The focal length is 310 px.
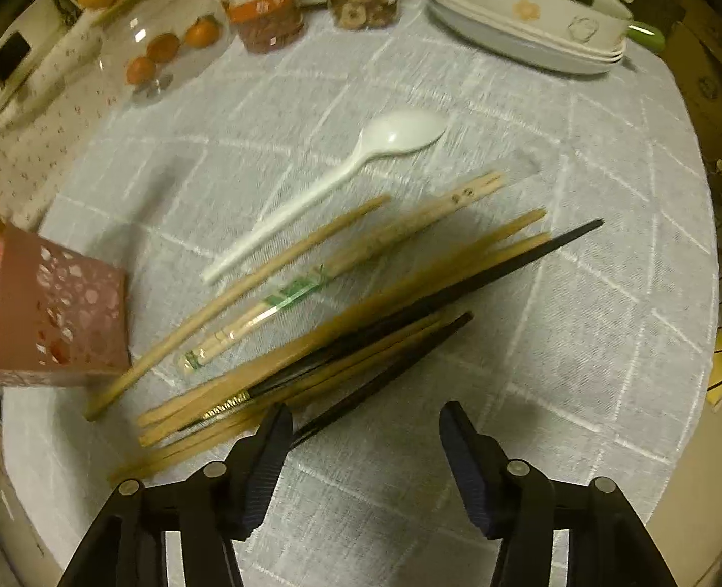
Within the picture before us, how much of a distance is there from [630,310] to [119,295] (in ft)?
0.960

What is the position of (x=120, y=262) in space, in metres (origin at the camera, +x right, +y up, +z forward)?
(-0.165, 0.027, 0.168)

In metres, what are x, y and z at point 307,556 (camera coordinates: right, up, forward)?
(-0.028, -0.127, 0.111)

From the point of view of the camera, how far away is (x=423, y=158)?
6.00 inches

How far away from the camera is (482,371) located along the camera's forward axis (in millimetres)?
124

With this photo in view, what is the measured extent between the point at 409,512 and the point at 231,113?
0.263m

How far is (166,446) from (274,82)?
24.8 centimetres

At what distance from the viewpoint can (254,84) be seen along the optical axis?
0.190 m

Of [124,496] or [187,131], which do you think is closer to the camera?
[124,496]

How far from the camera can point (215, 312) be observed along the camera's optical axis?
0.146 meters

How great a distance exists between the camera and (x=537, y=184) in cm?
14.1

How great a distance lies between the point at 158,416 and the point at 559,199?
24.4 cm

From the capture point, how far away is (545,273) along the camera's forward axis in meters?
0.130

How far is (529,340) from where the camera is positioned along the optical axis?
12.4 cm

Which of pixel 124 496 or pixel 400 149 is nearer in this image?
pixel 124 496

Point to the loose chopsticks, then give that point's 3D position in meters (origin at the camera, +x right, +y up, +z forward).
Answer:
(346, 327), at (-0.006, -0.014, 0.133)

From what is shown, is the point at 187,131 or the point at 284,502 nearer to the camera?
the point at 284,502

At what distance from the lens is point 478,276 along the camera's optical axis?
0.433ft
